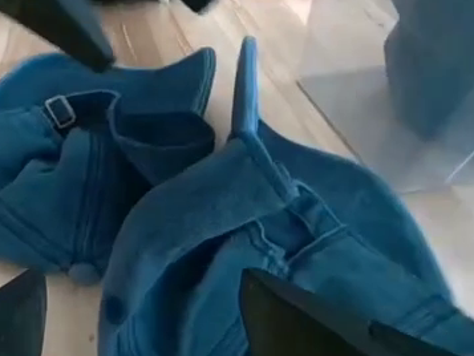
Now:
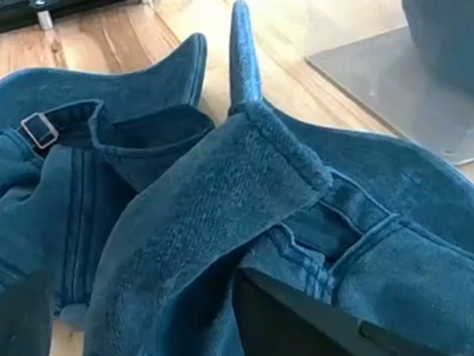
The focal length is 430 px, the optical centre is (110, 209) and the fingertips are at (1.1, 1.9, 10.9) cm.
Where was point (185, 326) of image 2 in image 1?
[174, 288]
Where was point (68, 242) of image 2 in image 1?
[81, 211]
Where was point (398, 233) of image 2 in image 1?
[344, 240]
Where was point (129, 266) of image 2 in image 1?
[138, 242]
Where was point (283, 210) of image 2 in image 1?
[259, 212]
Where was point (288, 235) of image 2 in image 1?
[260, 230]
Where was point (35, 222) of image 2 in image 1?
[54, 192]
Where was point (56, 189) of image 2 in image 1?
[74, 166]
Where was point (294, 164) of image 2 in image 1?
[272, 183]
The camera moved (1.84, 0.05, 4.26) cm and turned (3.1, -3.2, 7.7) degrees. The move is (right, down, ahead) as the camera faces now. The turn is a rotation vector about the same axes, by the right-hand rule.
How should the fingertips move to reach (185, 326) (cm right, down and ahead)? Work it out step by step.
Same point in image 1: (174, 288)
Lens distortion: small
With the camera's turn undone = (174, 288) rotated by (-3.1, 3.2, -7.7) degrees = (211, 302)
Shift in x = 211 - 185 = 26 px
Pixels from centre = 211 - 110 = 101 px
Depth = (focal length * move right - pixels from centre * move ahead) / shift = (430 * 1.84 - 101 * 4.26) / 26 = (791.2 - 430.26) / 26 = 360.94 / 26 = 13.9 cm
Right of the camera = (x - centre x) * depth / focal length = (185 - 110) * 13.9 / 430 = 2.4 cm
Down from the camera = (y - centre y) * depth / focal length = (326 - 209) * 13.9 / 430 = 3.8 cm
From the fingertips = (right, down, depth) - fingertips = (2.4, 3.8, 13.9) - (1.1, 1.9, 10.9) = (1.3, 1.9, 3.0) cm
Would the fingertips close on that exact spot? no
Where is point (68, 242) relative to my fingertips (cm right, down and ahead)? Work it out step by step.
Same point in image 1: (81, 211)
Lens distortion: small
With the camera's turn undone = (81, 211) rotated by (-3.1, 3.2, -7.7) degrees = (107, 236)
Shift in x = 107 - 68 = 39 px
Pixels from centre = 107 - 110 = -3 px
Depth = (focal length * move right - pixels from centre * move ahead) / shift = (430 * 1.84 - (-3) * 4.26) / 39 = (791.2 - (-12.78)) / 39 = 803.98 / 39 = 20.6 cm
Right of the camera = (x - centre x) * depth / focal length = (68 - 110) * 20.6 / 430 = -2.0 cm
Down from the camera = (y - centre y) * depth / focal length = (242 - 209) * 20.6 / 430 = 1.6 cm
From the fingertips = (right, down, depth) - fingertips = (-2.0, 1.6, 20.6) - (1.1, 1.9, 10.9) = (-3.1, -0.3, 9.7) cm
Would the fingertips close on that exact spot? no
